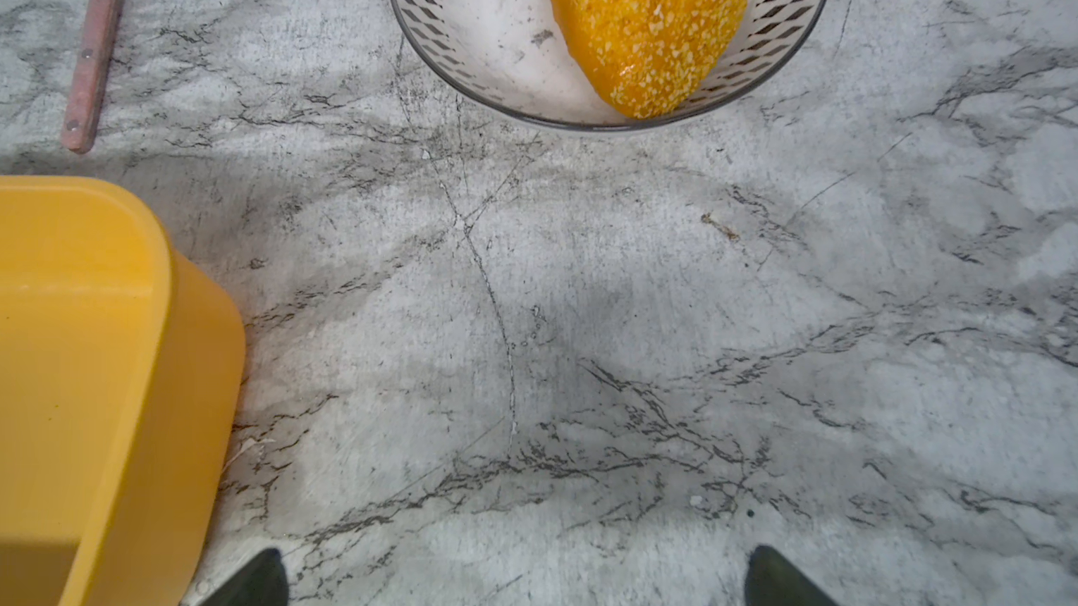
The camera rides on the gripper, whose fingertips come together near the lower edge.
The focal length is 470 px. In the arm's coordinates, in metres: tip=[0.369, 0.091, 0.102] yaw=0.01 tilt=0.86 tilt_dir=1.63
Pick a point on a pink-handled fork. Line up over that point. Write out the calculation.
Pink-handled fork: at (90, 80)
Spot straight below the gripper: (535, 555)
Offset right in the image ~ -0.249 m
Offset up in the image ~ 0.222 m
Image right, in the arm's axes = (cos(yaw), sin(yaw)) = (cos(0.01), sin(0.01)) = (1.000, 0.010)
Image up, in the arm's axes = (-sin(yaw), cos(yaw)) = (-0.010, 1.000)
Move = offset right * image right + offset up * image up = -0.249 * (1.000, 0.010) + 0.222 * (-0.010, 1.000) = (-0.251, 0.220) m
Target = tip + move = (0.369, 0.091) + (-0.251, 0.220) = (0.118, 0.311) m
Length of the move = sqrt((-0.251)**2 + 0.220**2) = 0.334 m
Already lined up (within 0.02 m)? 0.334 >= 0.02, so no
